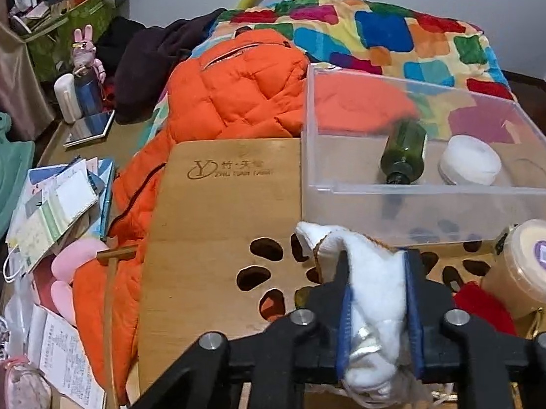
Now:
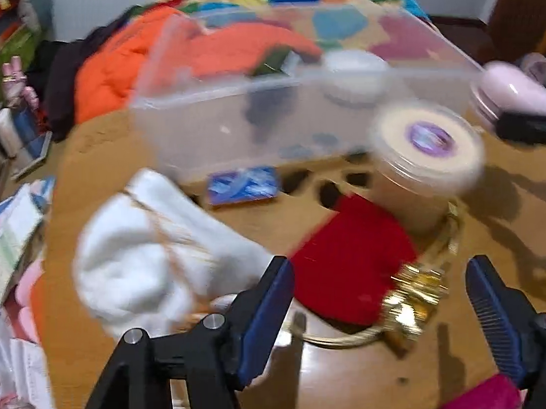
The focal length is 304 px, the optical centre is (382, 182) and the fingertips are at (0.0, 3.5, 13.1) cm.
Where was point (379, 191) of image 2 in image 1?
[496, 284]
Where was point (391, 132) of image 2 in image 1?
[525, 249]
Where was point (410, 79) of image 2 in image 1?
[531, 194]
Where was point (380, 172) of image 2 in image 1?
[508, 274]
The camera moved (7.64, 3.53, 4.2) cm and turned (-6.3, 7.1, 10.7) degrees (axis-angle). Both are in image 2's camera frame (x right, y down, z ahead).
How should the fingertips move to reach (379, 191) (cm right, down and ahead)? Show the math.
In image 1: (496, 284)
Lens distortion: too large to triangulate
Depth ≈ 17.4 cm
Right of the camera = (x − centre x) × depth / focal length = (379 − 382) × 17.4 / 304 = -0.2 cm
Down from the camera = (y − centre y) × depth / focal length = (191 − 182) × 17.4 / 304 = 0.5 cm
Offset = (right, down, depth) − fingertips = (-0.2, 0.5, 17.4) − (0.0, 3.5, 13.1) = (-0.2, -3.0, 4.3) cm
Between the fingers? no
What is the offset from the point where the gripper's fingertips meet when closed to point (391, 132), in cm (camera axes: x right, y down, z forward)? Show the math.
In image 1: (525, 249)
Lens distortion: too large to triangulate
Depth ≈ 16.7 cm
Right of the camera = (x − centre x) × depth / focal length = (391 − 382) × 16.7 / 304 = 0.5 cm
Down from the camera = (y − centre y) × depth / focal length = (132 − 182) × 16.7 / 304 = -2.7 cm
Offset = (right, down, depth) − fingertips = (0.5, -2.7, 16.7) − (0.0, 3.5, 13.1) = (0.5, -6.2, 3.6) cm
Between the fingers? no
